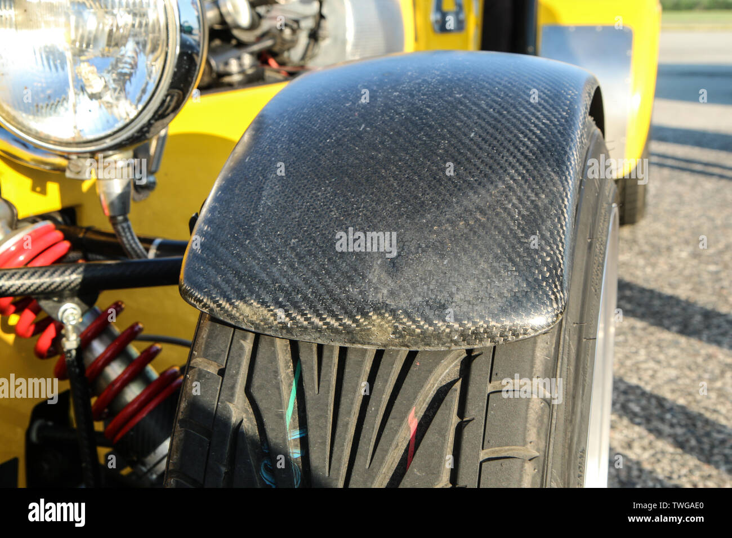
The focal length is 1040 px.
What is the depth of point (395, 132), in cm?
57.5
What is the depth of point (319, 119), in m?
0.598
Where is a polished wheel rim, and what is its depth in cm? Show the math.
Position in the image: (604, 366)
Edge pixels: (595, 487), (615, 206)
Size in the image = √((615 - 595)² + (487 - 206)²) = 282 px
Real size ≈ 19.6 cm
Distance = focal length · real size / size in the image = 1040 · 19.6 / 282 = 72.3 cm
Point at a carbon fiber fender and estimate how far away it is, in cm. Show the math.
Position in the image: (400, 204)
Edge pixels: (183, 274), (587, 142)
Size in the image = √((587 - 183)² + (274 - 142)²) = 425 px
Real size ≈ 22.3 cm
Distance = focal length · real size / size in the image = 1040 · 22.3 / 425 = 54.6 cm
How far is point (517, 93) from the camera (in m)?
0.597
